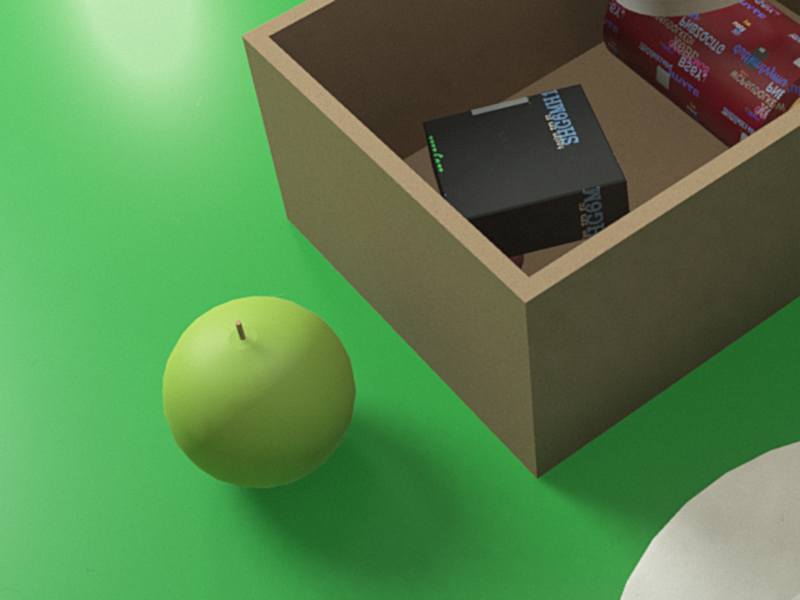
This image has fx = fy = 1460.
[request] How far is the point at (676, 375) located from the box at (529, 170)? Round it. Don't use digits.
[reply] eleven centimetres
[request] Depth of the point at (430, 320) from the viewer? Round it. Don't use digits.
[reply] sixty-three centimetres
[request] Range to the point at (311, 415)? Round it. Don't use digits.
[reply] fifty-nine centimetres
